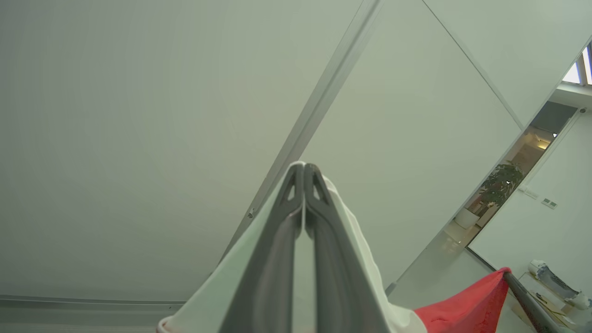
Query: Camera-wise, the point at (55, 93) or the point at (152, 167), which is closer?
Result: The point at (55, 93)
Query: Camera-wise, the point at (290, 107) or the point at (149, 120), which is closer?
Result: The point at (149, 120)
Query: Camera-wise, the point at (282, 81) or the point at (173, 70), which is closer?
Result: The point at (173, 70)
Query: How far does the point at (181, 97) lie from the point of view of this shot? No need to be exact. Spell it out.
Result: Forty-nine centimetres
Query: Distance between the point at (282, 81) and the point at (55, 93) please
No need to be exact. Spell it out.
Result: Forty-five centimetres
